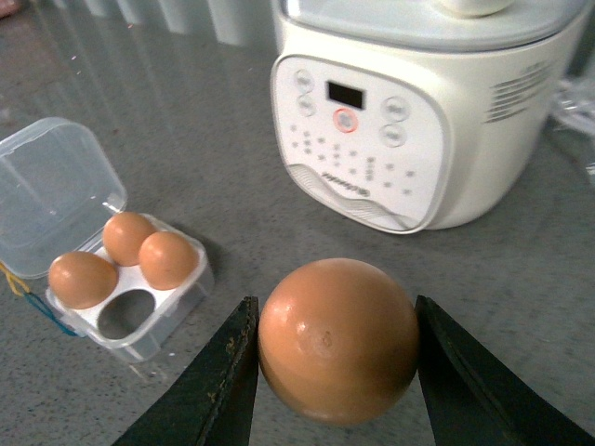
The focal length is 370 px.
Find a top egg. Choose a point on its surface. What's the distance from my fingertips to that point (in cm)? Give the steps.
Where the fingertips would meet: pixel (327, 310), depth ≈ 10.0 cm
Top egg: pixel (126, 229), depth ≈ 29.2 cm
Forward = object depth - fingertip depth = 29.2 - 10.0 = 19.2 cm
Right of the fingertips ≈ -14.4 cm
Down from the fingertips ≈ -2.1 cm
Distance = √(forward² + right² + down²) = √(19.2² + (-14.4)² + (-2.1)²) = 24.1 cm
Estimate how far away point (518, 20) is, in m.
0.19
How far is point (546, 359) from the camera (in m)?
0.24
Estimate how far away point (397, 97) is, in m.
0.21
